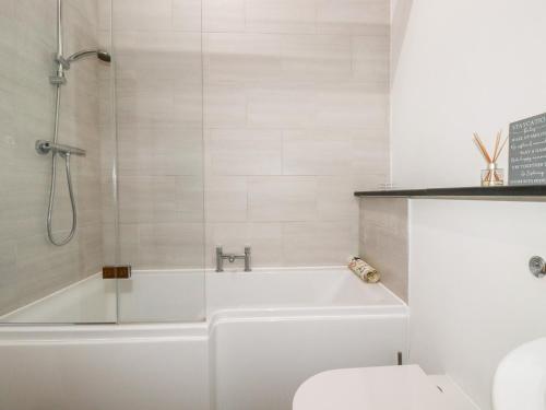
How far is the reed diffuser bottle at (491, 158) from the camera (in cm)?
86.5
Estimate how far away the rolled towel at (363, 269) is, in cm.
173.1
